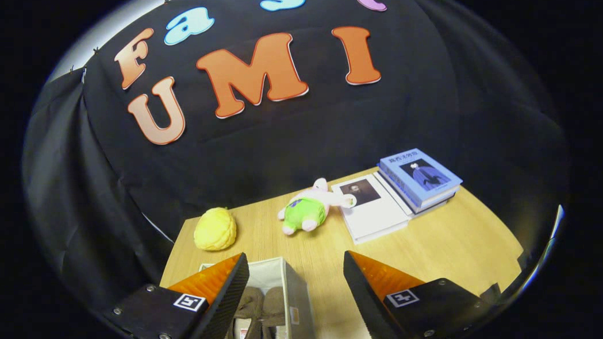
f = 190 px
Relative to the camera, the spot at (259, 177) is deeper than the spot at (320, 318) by 525 mm.
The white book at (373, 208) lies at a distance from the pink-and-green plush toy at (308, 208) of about 190 mm.
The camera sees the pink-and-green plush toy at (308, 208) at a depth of 484 mm.
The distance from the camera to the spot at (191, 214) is 853 mm.
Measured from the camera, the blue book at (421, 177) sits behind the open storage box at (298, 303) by 217 mm.
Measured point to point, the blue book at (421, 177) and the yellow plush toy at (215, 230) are 630 mm apart.
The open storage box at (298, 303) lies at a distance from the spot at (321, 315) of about 104 mm.
